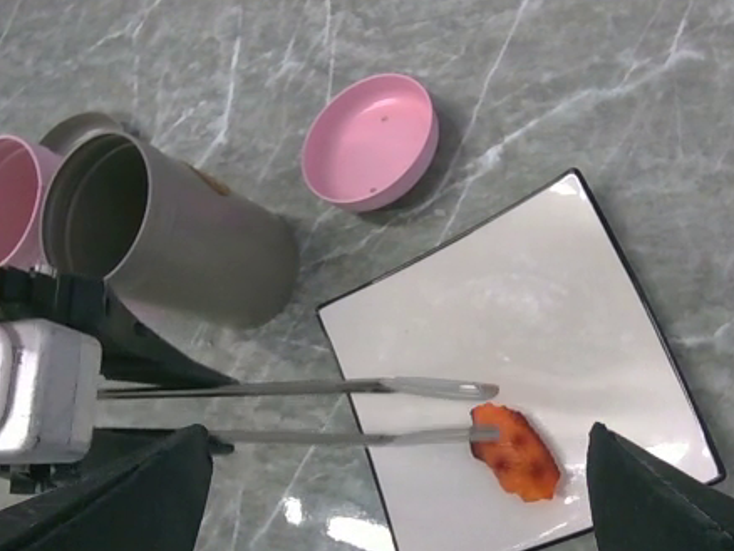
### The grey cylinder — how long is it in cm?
18.2 cm

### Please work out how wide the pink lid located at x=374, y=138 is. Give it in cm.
11.2 cm

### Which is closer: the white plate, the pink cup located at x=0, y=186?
The white plate

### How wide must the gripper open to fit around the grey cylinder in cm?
9.4 cm

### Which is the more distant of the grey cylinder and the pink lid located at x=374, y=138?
The pink lid

